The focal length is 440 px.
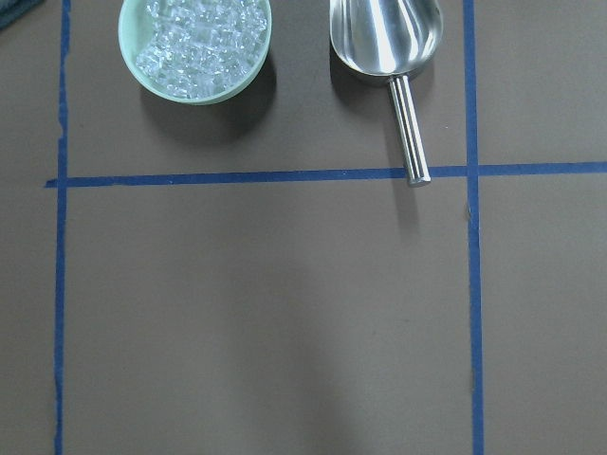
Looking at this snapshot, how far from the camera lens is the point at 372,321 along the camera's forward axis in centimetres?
40.9

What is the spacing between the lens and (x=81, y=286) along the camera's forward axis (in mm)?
433

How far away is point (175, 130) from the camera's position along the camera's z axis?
43.2 centimetres

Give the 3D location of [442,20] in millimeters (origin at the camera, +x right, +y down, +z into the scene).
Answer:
(118, -176, 374)

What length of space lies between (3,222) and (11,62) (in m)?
0.165

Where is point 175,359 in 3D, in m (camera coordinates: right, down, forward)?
(-0.124, 0.129, 0.423)

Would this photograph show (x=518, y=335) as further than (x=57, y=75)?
No

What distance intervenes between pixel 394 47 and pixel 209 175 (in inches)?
8.20

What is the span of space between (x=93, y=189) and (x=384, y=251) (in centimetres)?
29.3

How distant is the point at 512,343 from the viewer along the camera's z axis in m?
0.398

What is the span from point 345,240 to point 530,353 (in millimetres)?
195

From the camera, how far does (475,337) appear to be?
401 mm

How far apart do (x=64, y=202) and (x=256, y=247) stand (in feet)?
0.654

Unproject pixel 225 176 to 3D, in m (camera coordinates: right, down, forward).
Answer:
(-0.077, -0.048, 0.426)

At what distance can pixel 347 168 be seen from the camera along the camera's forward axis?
41.6 cm

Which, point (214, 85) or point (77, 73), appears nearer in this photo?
point (214, 85)

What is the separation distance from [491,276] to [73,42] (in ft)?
1.543

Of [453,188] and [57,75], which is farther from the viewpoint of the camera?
[57,75]

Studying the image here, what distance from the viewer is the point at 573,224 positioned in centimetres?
39.8

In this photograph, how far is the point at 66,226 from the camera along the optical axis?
17.21 inches

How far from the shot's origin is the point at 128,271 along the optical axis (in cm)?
43.0
